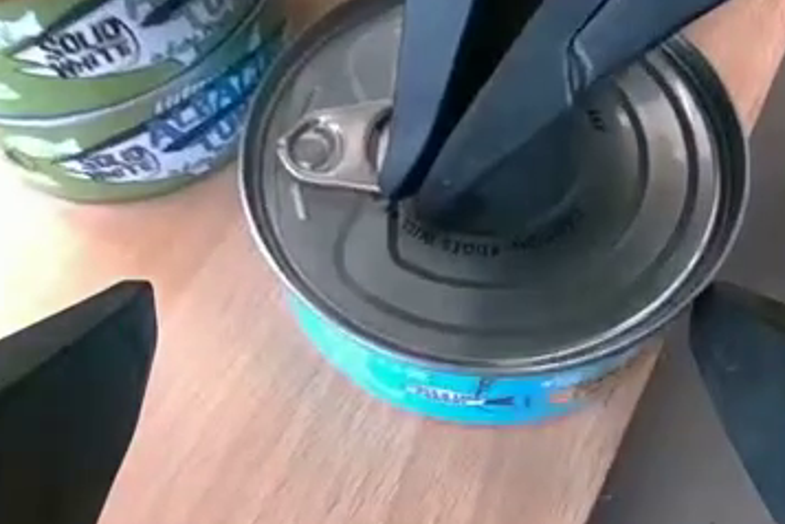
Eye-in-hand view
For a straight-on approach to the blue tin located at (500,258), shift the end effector 1.2 centimetres right and 0.6 centimetres up.
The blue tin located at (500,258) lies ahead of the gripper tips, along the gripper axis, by 0.7 centimetres.
